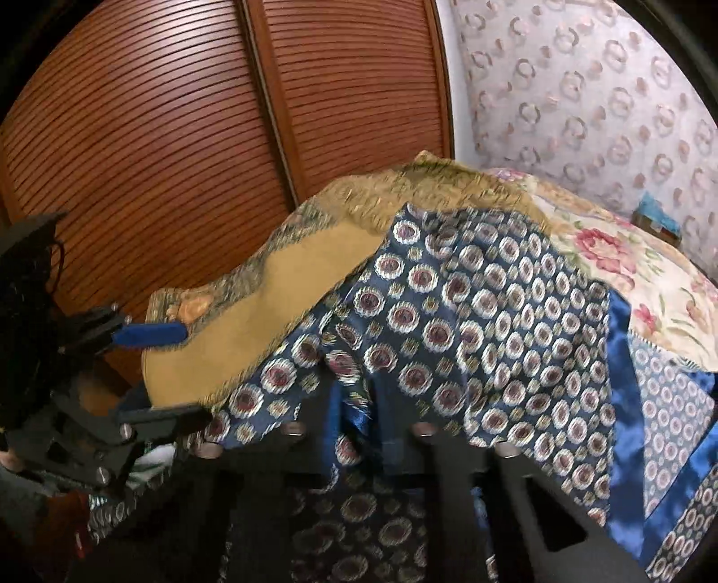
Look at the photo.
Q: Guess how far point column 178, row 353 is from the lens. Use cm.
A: 17.1
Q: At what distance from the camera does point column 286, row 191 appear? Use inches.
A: 27.0
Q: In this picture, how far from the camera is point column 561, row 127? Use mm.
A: 1115
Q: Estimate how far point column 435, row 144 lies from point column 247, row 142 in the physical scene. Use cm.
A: 71.9
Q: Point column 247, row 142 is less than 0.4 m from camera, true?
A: No
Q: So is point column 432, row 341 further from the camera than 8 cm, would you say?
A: Yes
